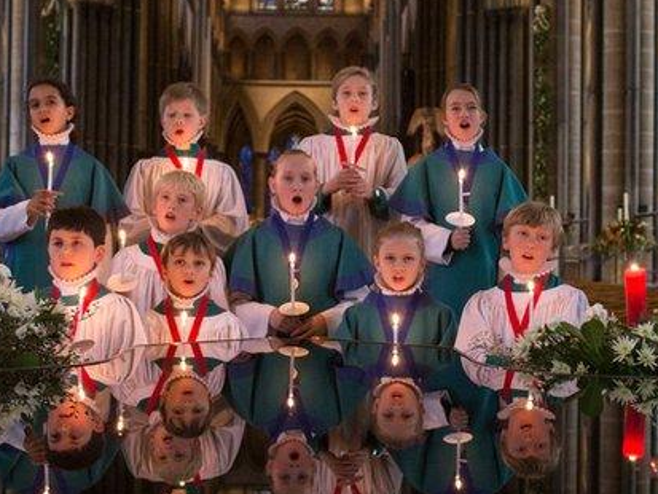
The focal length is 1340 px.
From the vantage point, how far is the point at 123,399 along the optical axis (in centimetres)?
319

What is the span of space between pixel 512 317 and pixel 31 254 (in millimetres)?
3141

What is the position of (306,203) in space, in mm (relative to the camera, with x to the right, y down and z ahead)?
(-98, -193, 5897)

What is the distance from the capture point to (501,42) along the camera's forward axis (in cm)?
2564

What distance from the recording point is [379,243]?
5.21 metres

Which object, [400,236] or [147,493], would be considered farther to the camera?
[400,236]

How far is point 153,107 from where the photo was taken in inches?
1248

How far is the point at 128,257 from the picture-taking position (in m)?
5.66

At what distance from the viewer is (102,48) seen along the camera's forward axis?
26239 millimetres

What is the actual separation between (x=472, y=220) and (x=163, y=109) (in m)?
1.67

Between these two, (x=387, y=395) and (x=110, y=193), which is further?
(x=110, y=193)

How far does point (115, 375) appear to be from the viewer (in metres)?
3.69

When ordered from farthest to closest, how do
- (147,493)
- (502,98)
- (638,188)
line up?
(502,98), (638,188), (147,493)

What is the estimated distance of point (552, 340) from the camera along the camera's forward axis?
3.83 meters

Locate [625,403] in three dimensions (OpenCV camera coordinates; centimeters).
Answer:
(70, 37, 320)

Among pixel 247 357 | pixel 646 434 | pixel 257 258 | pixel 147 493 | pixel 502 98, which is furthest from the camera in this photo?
pixel 502 98

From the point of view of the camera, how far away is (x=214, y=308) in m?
5.59

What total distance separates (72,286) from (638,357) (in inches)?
80.9

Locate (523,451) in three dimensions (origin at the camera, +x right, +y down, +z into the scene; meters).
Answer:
(0.36, 0.38, 2.52)

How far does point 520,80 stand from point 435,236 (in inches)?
744

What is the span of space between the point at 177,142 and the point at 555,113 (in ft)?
50.2

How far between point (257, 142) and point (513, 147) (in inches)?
1375
